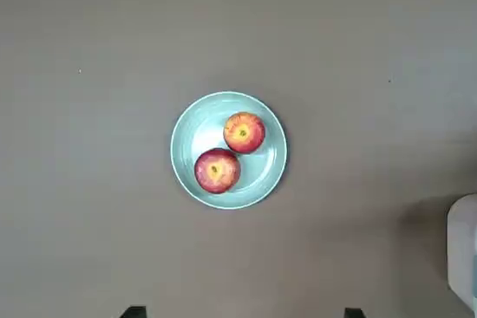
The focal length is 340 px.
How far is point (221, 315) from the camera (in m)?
0.650
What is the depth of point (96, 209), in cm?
62.1
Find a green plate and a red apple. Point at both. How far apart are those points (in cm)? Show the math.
Green plate: pixel (199, 127), depth ≈ 58.9 cm
Red apple: pixel (216, 166), depth ≈ 53.8 cm
Offset across the image ≈ 8.3 cm
Depth offset = 58.9 − 53.8 = 5.1 cm
Total distance = √(offset across the image² + depth offset²) = √(8.3² + 5.1²) = 9.7 cm
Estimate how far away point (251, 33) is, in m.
0.572
